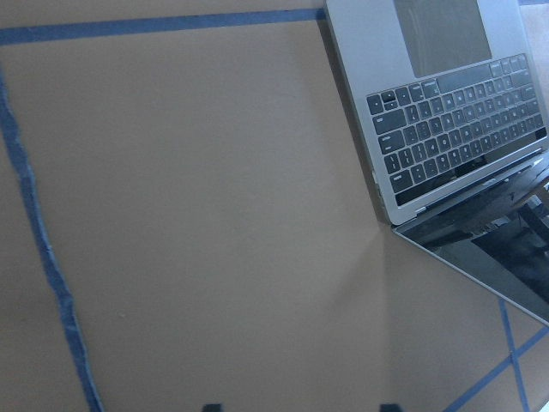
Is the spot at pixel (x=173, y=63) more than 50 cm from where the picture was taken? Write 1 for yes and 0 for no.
0
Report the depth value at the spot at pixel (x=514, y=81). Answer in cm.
46.9 cm.
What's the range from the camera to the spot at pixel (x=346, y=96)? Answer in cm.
35.5 cm.
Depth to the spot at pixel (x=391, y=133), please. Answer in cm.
36.6 cm.
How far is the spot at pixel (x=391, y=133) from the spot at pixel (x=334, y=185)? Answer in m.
0.078 m.
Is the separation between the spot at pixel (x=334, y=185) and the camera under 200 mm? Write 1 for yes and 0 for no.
0
